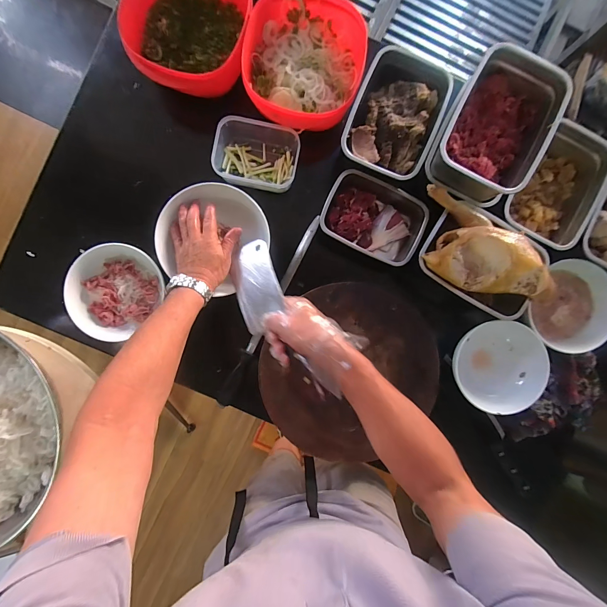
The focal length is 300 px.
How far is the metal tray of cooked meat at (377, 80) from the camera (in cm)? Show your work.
Opposite edges: (421, 56), (371, 170)
True size ≈ 22.0 cm
Apparent size = √((421 − 371)² + (170 − 56)²) = 124 px
Distance from the camera = focal length × true size / apparent size = 300 × 22.0 / 124 = 53.2 cm
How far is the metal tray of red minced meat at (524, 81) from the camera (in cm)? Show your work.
Opposite edges: (537, 56), (463, 195)
True size ≈ 25.5 cm
Apparent size = √((537 − 463)² + (195 − 56)²) = 157 px
Distance from the camera = focal length × true size / apparent size = 300 × 25.5 / 157 = 48.7 cm
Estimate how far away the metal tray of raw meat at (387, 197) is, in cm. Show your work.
Opposite edges: (327, 196), (421, 239)
True size ≈ 19.8 cm
Apparent size = √((421 − 327)² + (239 − 196)²) = 103 px
Distance from the camera = focal length × true size / apparent size = 300 × 19.8 / 103 = 57.7 cm
